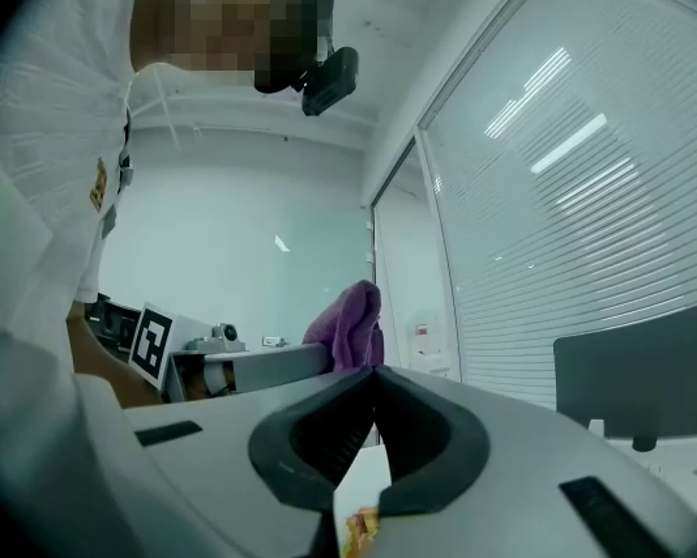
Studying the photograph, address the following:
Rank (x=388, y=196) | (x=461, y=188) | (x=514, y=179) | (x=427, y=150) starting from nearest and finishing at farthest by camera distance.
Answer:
(x=514, y=179)
(x=461, y=188)
(x=427, y=150)
(x=388, y=196)

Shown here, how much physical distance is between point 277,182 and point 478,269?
6.533ft

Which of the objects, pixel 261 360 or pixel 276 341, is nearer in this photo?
pixel 261 360

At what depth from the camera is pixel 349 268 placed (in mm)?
1771

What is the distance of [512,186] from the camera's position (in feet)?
1.60

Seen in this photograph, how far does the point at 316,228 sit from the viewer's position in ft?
5.96

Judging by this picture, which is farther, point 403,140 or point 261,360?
point 403,140

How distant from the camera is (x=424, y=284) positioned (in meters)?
1.77

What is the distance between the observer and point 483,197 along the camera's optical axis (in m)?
0.61

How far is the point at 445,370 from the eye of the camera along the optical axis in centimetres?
164.9

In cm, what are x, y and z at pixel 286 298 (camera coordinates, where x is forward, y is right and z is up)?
(159.7, -50.8, -16.1)

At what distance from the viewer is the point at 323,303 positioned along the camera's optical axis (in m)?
1.65

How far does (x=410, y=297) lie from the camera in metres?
1.92

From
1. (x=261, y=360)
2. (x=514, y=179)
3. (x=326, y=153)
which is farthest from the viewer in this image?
(x=326, y=153)

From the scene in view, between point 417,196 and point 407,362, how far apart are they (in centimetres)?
166.2

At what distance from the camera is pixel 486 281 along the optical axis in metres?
0.59

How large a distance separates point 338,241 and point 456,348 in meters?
1.40

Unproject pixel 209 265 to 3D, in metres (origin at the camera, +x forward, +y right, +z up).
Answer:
(1.532, -1.191, 0.099)

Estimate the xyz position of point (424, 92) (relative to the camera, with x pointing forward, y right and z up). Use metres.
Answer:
(0.985, 0.501, 1.319)

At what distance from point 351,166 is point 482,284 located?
2112mm

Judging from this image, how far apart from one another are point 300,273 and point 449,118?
5.042ft

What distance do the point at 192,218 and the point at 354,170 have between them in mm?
1791

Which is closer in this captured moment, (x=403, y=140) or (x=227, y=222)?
(x=403, y=140)
